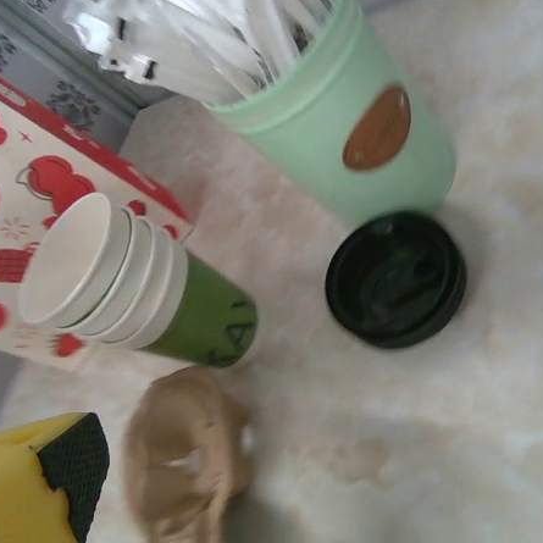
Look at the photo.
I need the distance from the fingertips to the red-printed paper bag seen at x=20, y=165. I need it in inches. Looks like 16.3 inches.
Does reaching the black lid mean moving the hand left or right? Right, I think.
